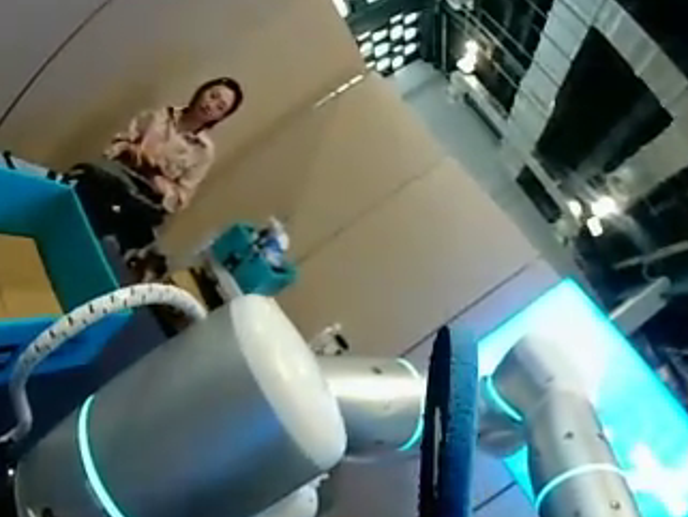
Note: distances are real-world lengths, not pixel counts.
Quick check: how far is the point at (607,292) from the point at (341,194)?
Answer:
I'd say 5.11 m.
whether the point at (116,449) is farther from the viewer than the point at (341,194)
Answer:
no
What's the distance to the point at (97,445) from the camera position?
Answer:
It's 0.18 m away.
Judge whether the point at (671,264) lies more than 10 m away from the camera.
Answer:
no
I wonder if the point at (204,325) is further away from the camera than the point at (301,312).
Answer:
no
